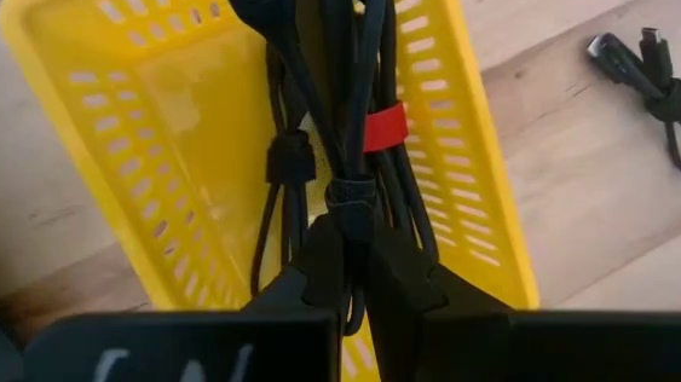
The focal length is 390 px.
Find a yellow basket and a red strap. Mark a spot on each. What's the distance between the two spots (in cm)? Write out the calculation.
Yellow basket: at (138, 53), depth ≈ 14.0 cm
Red strap: at (385, 122), depth ≈ 12.6 cm
Gap in the image plane ≈ 9.0 cm
Depth gap = 14.0 − 12.6 = 1.4 cm
Total distance = √(gap in the image plane² + depth gap²) = √(9.0² + 1.4²) = 9.1 cm
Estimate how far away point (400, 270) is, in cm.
7.3
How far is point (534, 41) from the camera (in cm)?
18.5
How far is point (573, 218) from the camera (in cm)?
21.0
